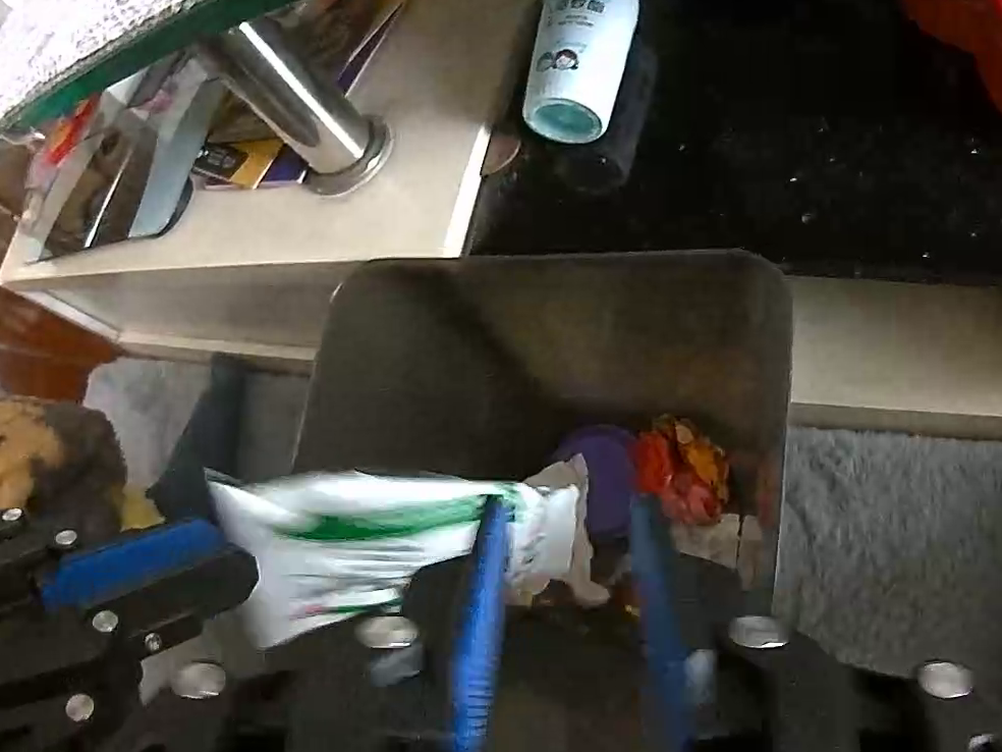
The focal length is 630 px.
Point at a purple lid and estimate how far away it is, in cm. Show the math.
Pixel: (603, 444)
Edges: (590, 536), (593, 425)
Span in pixels = sqrt((593 - 590)^2 + (536 - 425)^2) = 111 px
Actual span: about 7.1 cm
Distance = focal length * actual span / span in pixels = 630 * 7.1 / 111 = 40.3 cm
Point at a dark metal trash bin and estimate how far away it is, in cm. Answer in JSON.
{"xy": [404, 338], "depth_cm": 28.6}
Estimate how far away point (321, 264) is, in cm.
28.8
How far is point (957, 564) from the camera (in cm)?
34.0
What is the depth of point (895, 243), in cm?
21.6
